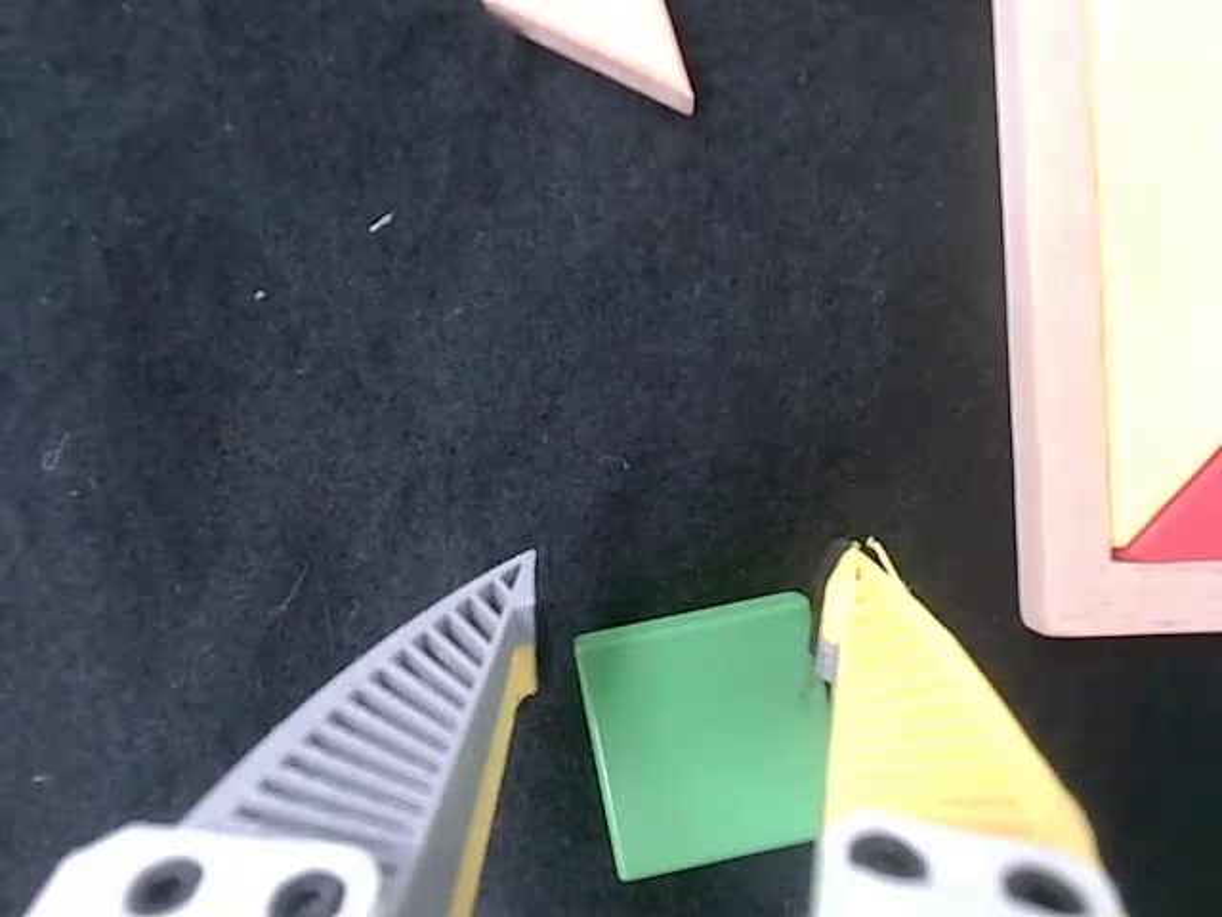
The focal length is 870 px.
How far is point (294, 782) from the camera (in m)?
0.083
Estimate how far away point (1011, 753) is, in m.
0.090
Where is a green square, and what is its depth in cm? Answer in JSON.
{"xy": [697, 728], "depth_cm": 12.5}
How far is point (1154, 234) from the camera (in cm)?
12.7
